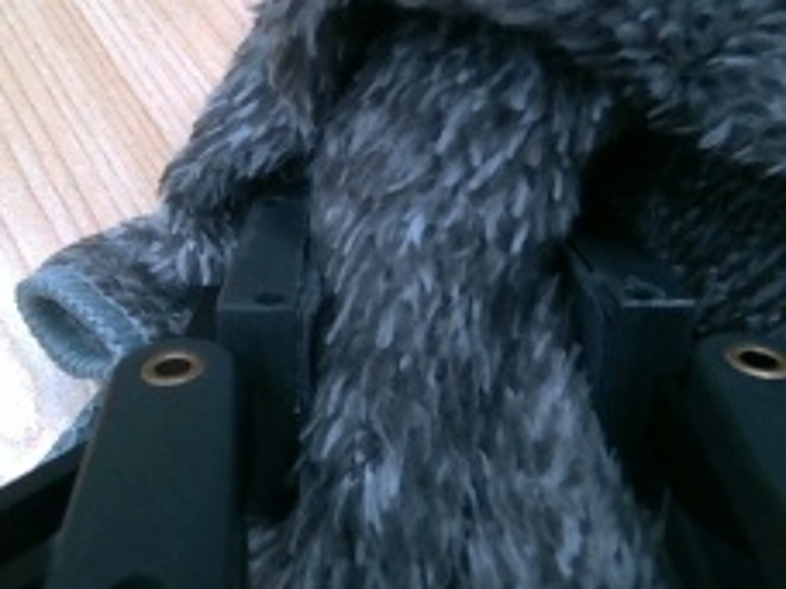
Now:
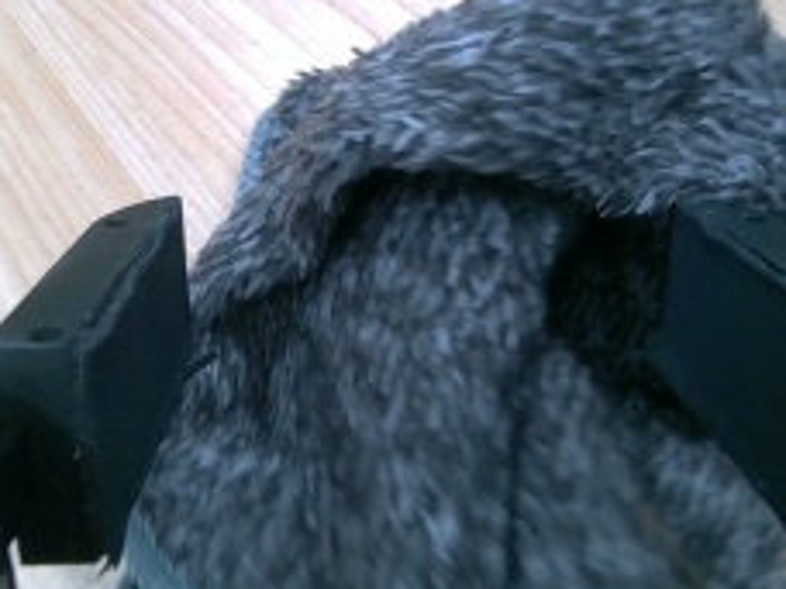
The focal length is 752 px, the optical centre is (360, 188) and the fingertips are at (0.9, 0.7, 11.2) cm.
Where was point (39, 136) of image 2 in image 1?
out of view
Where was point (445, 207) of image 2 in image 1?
[455, 48]
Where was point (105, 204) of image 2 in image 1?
[65, 68]
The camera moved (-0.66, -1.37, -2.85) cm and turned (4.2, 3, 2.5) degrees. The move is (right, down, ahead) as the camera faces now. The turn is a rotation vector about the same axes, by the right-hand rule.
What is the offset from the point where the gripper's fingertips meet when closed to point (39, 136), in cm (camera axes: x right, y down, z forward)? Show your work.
Same point in image 1: out of view, so can't triangulate
Depth by eye ≈ 17.7 cm
Right of the camera = (x - centre x) * depth / focal length = (39 - 360) * 17.7 / 752 = -7.6 cm
Down from the camera = (y - centre y) * depth / focal length = (136 - 188) * 17.7 / 752 = -1.2 cm
From the fingertips = (right, down, depth) - fingertips = (-7.6, -1.2, 17.7) - (0.9, 0.7, 11.2) = (-8.5, -1.9, 6.5) cm
Between the fingers? no
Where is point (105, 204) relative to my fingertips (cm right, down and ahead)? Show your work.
Same point in image 1: (65, 68)
Lens distortion: small
Without the rotation = (65, 68) rotated by (-4.2, -3, -2.5) degrees = (17, 136)
Parallax in x = 17 - 105 = -88 px
Pixels from centre = 17 - 360 = -343 px
Depth = (focal length * move right - pixels from centre * move ahead) / parallax = (752 * (-0.66) - (-343) * (-2.85)) / (-88) = (-496.32 - 977.55) / (-88) = -1473.87 / (-88) = 16.7 cm
Right of the camera = (x - centre x) * depth / focal length = (105 - 360) * 16.7 / 752 = -5.7 cm
Down from the camera = (y - centre y) * depth / focal length = (204 - 188) * 16.7 / 752 = 0.4 cm
From the fingertips = (right, down, depth) - fingertips = (-5.7, 0.4, 16.7) - (0.9, 0.7, 11.2) = (-6.6, -0.3, 5.5) cm
Between the fingers? no
